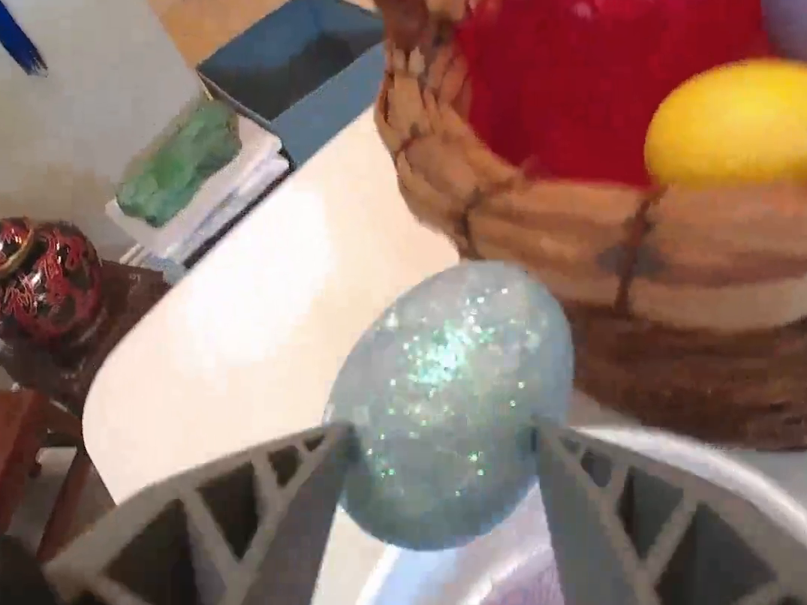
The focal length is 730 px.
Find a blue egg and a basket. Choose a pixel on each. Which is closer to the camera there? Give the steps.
Blue egg: at (447, 382), depth ≈ 12.0 cm
Basket: at (774, 314), depth ≈ 15.2 cm
Compare the depths: 12.0 < 15.2
Closer to the camera: blue egg
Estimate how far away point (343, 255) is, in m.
0.366
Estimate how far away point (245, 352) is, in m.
0.344
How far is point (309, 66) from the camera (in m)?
1.704
